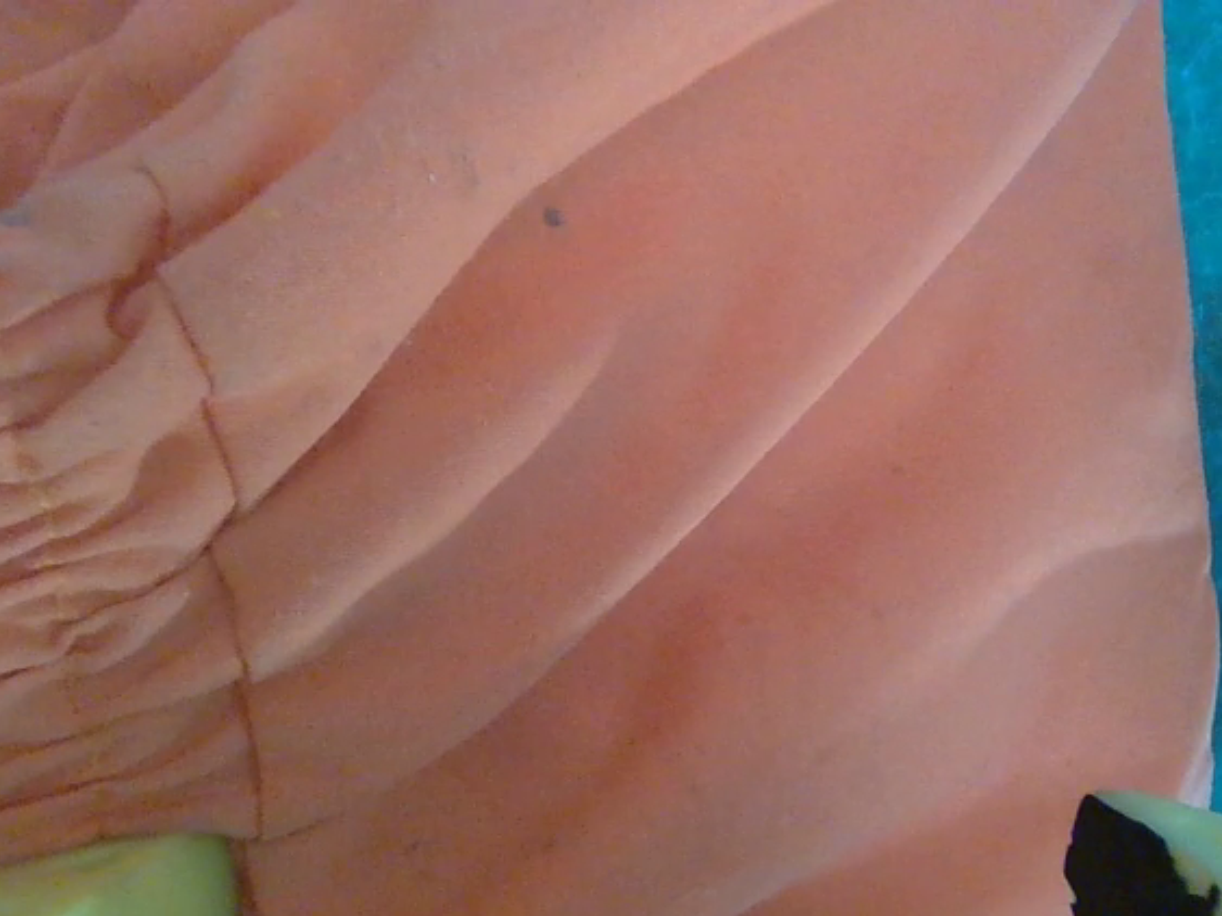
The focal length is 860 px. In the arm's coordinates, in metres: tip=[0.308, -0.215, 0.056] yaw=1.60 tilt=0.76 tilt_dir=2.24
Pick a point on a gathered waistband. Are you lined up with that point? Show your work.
Gathered waistband: at (57, 565)
Going straight down, the gripper lands at: (577, 805)
Gap right in the picture ≈ -0.052 m
Gap up in the picture ≈ 0.033 m
Picture right, in the arm's axes = (cos(yaw), sin(yaw)) = (cos(1.60), sin(1.60)) = (-0.029, 1.000)
Picture up, in the arm's axes = (-sin(yaw), cos(yaw)) = (-1.000, -0.029)
Move = gap right × picture right + gap up × picture up = -0.052 × (-0.029, 1.000) + 0.033 × (-1.000, -0.029) = (-0.031, -0.053) m
Target = tip + move = (0.308, -0.215) + (-0.031, -0.053) = (0.277, -0.268) m
Distance to move = √((-0.031)² + (-0.053)²) = 0.061 m
Lined up (within 0.02 m)? 0.061 ≥ 0.02, so no
